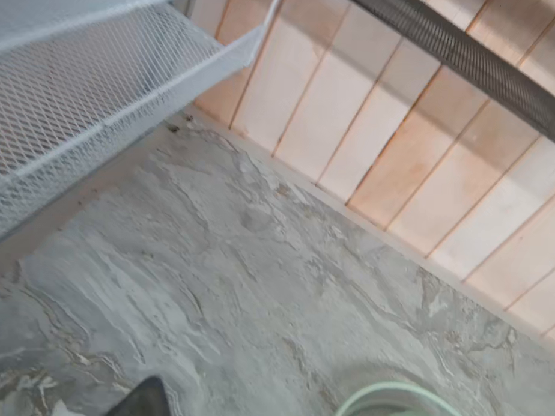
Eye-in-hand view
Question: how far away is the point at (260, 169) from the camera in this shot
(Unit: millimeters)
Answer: 517mm, roughly.

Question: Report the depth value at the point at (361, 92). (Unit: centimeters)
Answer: I'd estimate 46.6cm.

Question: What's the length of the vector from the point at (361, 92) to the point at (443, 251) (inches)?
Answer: Just about 9.6in.

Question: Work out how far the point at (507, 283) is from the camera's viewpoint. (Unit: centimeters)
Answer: It's 53.1cm away.

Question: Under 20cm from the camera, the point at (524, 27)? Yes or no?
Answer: no

